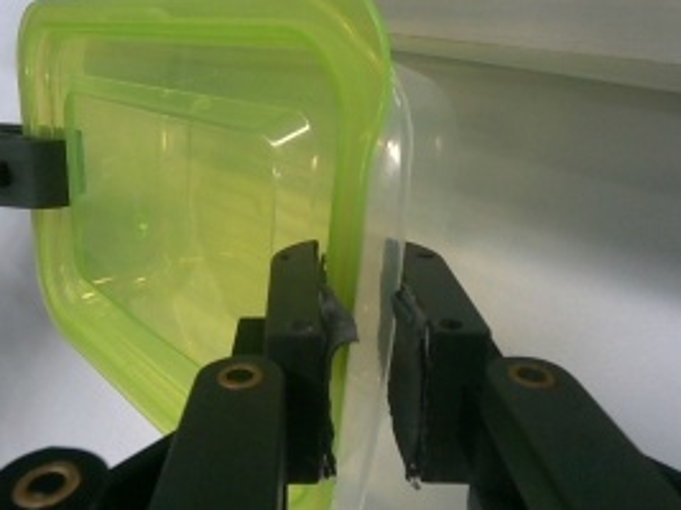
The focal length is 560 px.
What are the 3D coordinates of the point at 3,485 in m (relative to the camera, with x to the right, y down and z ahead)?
(-0.033, 0.023, 0.052)

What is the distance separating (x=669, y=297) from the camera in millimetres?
128

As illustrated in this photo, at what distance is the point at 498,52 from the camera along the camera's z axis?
153 mm

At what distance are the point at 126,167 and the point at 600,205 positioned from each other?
0.457 ft

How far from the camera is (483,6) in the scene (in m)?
0.151

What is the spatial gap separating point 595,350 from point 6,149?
7.13 inches

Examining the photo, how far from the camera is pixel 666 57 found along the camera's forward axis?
123 millimetres

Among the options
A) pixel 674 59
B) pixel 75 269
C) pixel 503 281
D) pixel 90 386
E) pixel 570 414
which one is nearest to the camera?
pixel 570 414

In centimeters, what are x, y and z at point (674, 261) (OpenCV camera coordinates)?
(7.5, 0.1, 12.9)

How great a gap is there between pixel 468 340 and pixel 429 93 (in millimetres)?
117

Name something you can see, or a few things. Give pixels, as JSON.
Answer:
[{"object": "lid", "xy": [154, 189]}]

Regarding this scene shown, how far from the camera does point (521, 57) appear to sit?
0.149 m

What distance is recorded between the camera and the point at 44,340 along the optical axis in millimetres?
272

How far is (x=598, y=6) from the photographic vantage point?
0.132m

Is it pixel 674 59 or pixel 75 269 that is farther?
pixel 75 269

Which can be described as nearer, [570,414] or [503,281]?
[570,414]

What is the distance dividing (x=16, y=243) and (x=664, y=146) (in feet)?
1.045

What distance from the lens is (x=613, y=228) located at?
0.449 feet
